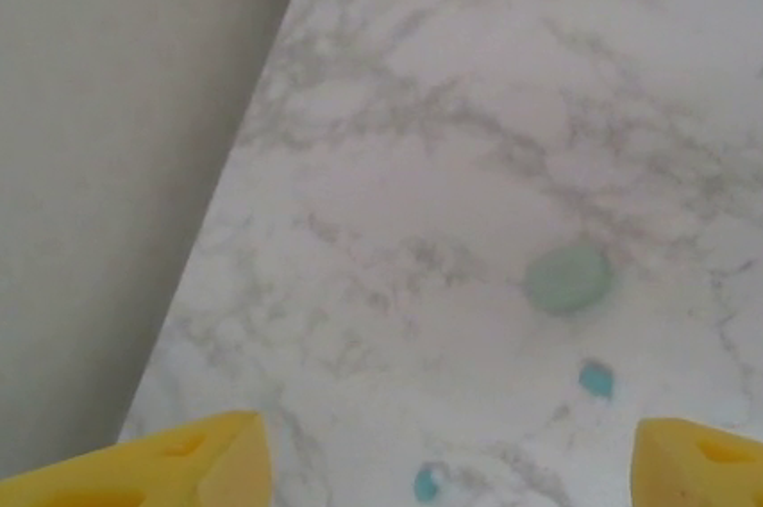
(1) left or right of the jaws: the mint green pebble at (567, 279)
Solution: Easy: right.
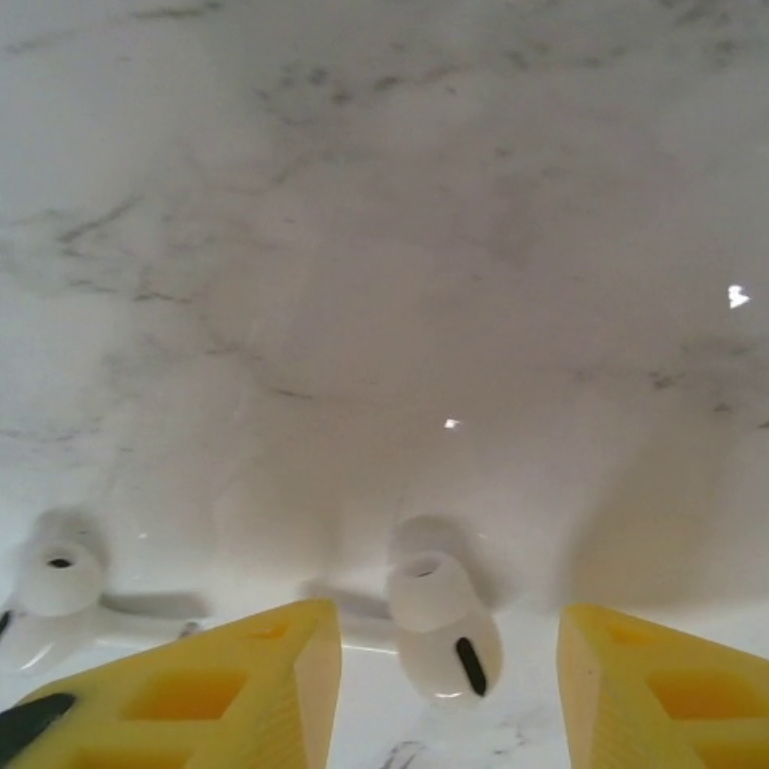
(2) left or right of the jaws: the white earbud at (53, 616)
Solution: Easy: left.
